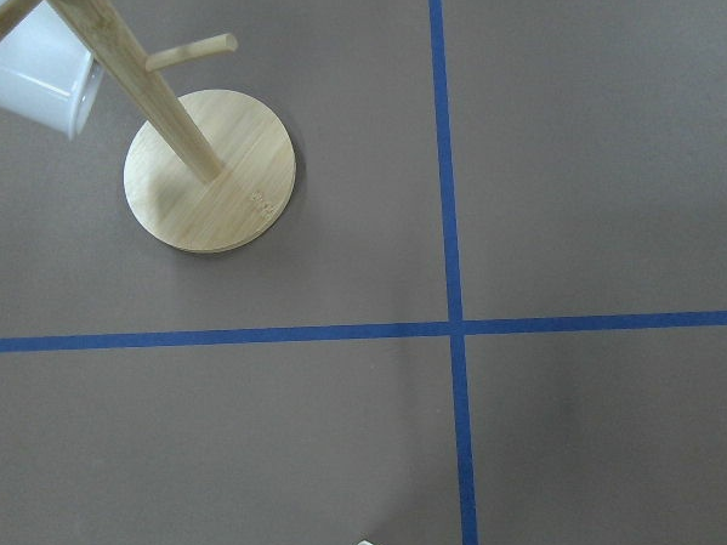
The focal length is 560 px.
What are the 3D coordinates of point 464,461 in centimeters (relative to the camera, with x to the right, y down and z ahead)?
(6.7, 12.7, 37.5)

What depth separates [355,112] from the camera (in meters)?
0.437

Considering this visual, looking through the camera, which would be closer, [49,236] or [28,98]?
[28,98]

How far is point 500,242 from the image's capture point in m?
0.407

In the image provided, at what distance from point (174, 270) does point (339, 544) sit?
22.4 centimetres

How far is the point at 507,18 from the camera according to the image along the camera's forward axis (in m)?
0.447

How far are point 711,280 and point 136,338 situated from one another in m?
0.409

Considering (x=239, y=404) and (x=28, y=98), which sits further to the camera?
(x=239, y=404)

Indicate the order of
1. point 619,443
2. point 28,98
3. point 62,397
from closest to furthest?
point 28,98
point 619,443
point 62,397

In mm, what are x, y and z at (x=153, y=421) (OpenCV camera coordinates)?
(-146, 104, 392)

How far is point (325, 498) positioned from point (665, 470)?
0.738 feet

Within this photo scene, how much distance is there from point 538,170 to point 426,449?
8.54 inches

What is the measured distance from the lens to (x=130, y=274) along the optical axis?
41.8 cm

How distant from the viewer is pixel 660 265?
15.61 inches

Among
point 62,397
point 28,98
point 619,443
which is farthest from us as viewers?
point 62,397

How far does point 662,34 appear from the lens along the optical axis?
0.436 metres

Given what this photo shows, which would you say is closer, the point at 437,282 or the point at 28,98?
the point at 28,98

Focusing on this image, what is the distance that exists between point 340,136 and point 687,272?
0.883ft

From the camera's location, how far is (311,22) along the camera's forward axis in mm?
457

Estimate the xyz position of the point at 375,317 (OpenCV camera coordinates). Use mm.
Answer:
(9, 32, 400)

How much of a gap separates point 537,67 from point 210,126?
25.3cm

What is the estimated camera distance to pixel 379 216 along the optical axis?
417mm

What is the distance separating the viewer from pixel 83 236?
1.400 ft
